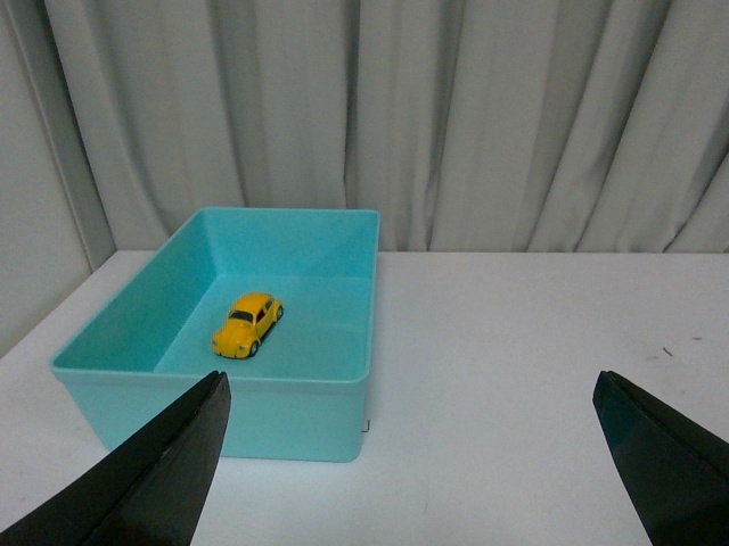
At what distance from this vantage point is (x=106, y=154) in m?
0.59

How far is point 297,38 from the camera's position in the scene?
0.51 m

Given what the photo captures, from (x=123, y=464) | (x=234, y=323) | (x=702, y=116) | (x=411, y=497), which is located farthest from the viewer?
(x=702, y=116)

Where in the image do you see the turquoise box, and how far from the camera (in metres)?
(296, 416), 0.339 metres

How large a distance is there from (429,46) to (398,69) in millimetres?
44

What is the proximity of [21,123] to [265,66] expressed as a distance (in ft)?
0.93

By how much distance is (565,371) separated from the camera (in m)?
0.48

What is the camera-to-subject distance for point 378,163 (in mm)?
597

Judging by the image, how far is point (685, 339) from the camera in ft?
1.72

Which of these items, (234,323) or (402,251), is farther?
(402,251)

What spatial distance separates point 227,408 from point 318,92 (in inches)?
20.13

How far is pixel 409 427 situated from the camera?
415 millimetres

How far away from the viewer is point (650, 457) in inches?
3.28

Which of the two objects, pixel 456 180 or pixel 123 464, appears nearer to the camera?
pixel 123 464

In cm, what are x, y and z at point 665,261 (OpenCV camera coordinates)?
(45.5, -2.8, 68.0)

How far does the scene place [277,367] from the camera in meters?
0.47

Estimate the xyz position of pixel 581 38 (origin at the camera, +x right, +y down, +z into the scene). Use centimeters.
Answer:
(25.5, -28.4, 52.8)

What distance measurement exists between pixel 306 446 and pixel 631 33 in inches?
22.29

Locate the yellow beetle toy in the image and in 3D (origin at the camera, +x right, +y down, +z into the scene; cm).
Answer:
[248, 323], at (-12.1, 4.6, 47.6)
